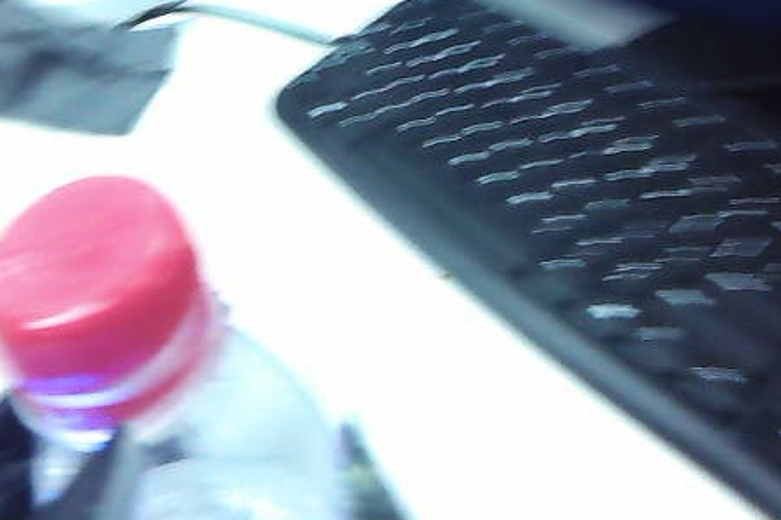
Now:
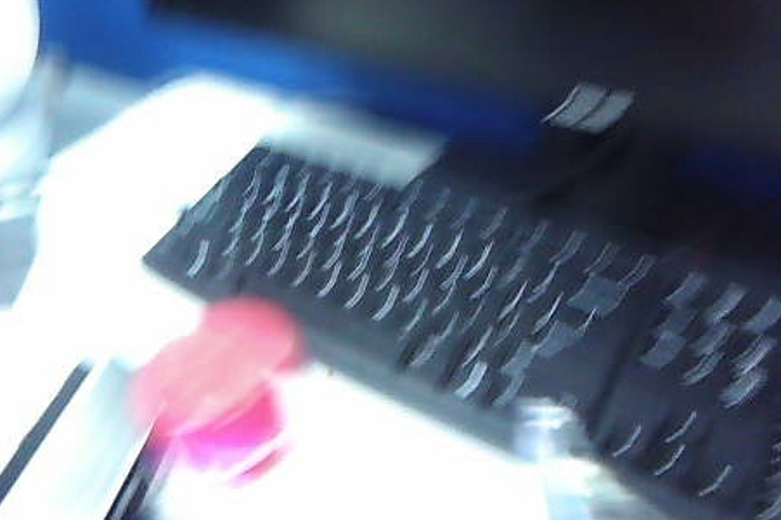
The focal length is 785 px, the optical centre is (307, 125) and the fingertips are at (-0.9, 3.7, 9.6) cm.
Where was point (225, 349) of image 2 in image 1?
[112, 216]
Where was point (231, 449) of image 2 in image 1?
[72, 374]
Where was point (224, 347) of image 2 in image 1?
[110, 214]
